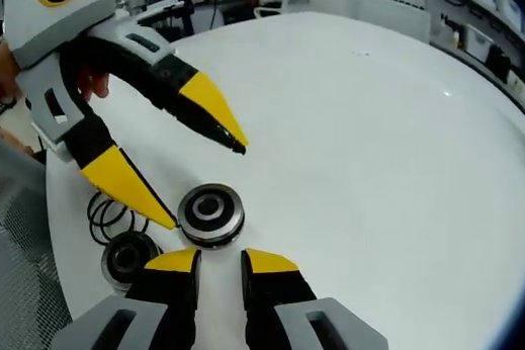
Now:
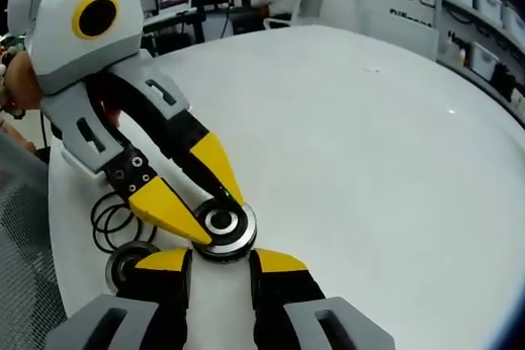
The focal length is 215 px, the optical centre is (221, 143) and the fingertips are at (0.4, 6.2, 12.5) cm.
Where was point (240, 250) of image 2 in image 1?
[226, 236]
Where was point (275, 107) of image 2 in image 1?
[264, 94]
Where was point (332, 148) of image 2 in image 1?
[322, 133]
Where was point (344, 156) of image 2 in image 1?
[334, 140]
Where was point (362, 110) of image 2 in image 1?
[353, 94]
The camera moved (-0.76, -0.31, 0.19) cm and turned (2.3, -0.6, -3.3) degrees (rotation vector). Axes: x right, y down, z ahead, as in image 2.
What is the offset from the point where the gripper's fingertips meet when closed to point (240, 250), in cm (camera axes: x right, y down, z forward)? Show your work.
Match in image 1: (226, 236)
Lens distortion: too large to triangulate
Depth by eye ~ 11.3 cm
Right of the camera ~ 1.1 cm
Down from the camera ~ 6.2 cm
Offset = (right, down, depth) - fingertips = (1.1, 6.2, 11.3) - (0.4, 6.2, 12.5) = (0.7, 0.0, -1.2) cm
Between the fingers? yes
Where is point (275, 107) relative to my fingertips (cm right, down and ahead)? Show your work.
Match in image 1: (264, 94)
Lens distortion: small
Without the rotation = (264, 94) rotated by (-2.3, 0.6, 3.3) degrees = (268, 105)
Parallax in x = 268 - 275 = -7 px, too small to triangulate
Depth by eye ~ 26.0 cm
Right of the camera ~ 6.8 cm
Down from the camera ~ -4.5 cm
Offset = (right, down, depth) - fingertips = (6.8, -4.5, 26.0) - (0.4, 6.2, 12.5) = (6.4, -10.7, 13.5) cm
Between the fingers? no
